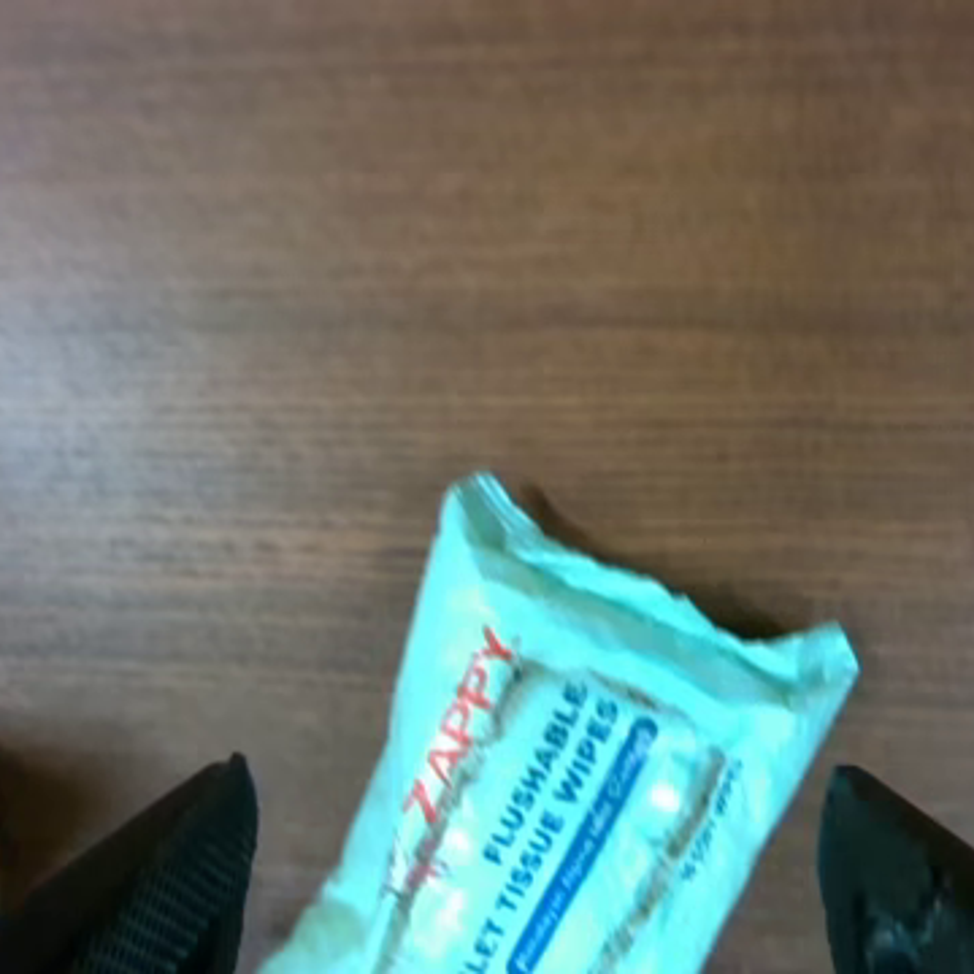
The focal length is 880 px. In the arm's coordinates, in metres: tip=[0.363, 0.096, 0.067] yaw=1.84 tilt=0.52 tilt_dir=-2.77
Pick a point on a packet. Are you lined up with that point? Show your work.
Packet: pixel (607, 731)
Spot straight below the gripper: (551, 725)
Error right in the picture ≈ 0.009 m
Error up in the picture ≈ 0.000 m
Picture right, in the arm's axes = (cos(yaw), sin(yaw)) = (cos(1.84), sin(1.84)) = (-0.266, 0.964)
Picture up, in the arm's axes = (-sin(yaw), cos(yaw)) = (-0.964, -0.266)
Move = error right · picture right + error up · picture up = 0.009 · (-0.266, 0.964) + 0.000 · (-0.964, -0.266) = (-0.002, 0.009) m
New position = tip + move = (0.363, 0.096) + (-0.002, 0.009) = (0.361, 0.105) m
Distance to move = √((-0.002)² + 0.009²) = 0.009 m
Lined up (within 0.02 m)? 0.009 < 0.02, so yes
